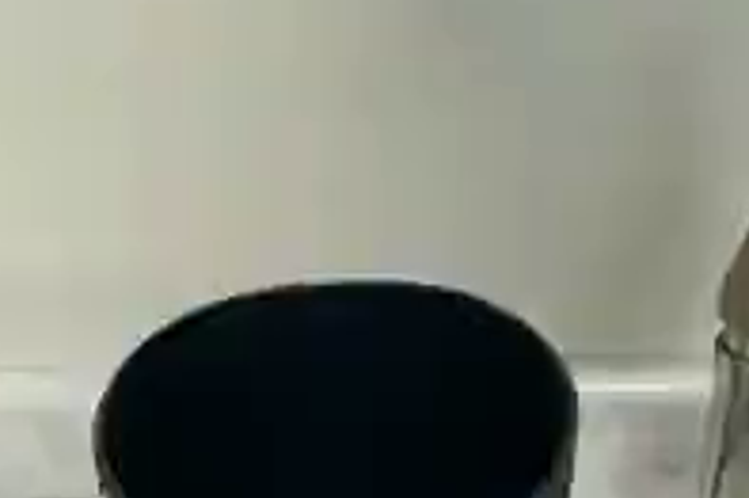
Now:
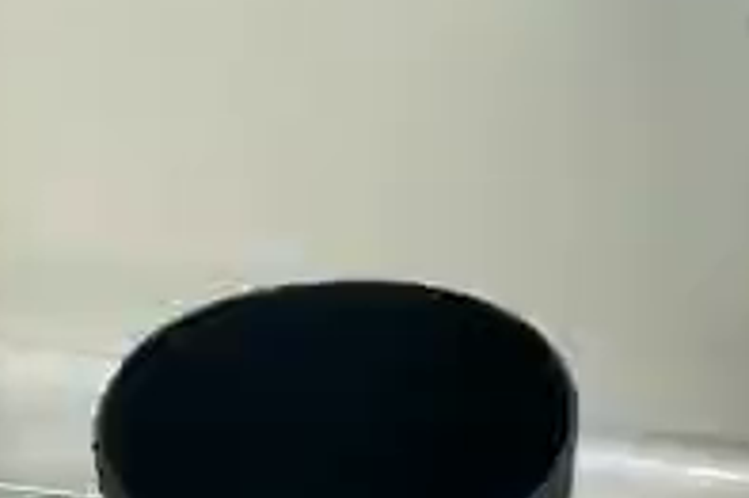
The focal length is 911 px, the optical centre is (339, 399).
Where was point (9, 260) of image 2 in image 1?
out of view
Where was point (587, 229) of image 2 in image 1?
[404, 175]
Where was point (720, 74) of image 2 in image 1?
[493, 6]
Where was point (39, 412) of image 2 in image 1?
out of view
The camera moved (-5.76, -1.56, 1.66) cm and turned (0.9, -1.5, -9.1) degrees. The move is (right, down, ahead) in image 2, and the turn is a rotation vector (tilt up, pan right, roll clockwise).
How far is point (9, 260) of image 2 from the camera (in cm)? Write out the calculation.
Same point in image 1: out of view, so can't triangulate
Depth ≈ 49.2 cm
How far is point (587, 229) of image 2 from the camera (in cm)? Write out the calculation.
Same point in image 1: (404, 175)
Lens distortion: small
With the camera's turn undone = (404, 175) rotated by (-0.9, 1.5, 9.1) degrees = (461, 204)
Disparity in x = 461 - 587 = -126 px
Pixels from centre = 461 - 339 = 122 px
Depth = (focal length * move right - pixels from centre * move ahead) / disparity = (911 * (-5.76) - 122 * 1.66) / (-126) = (-5247.36 - 202.52) / (-126) = -5449.88 / (-126) = 43.3 cm
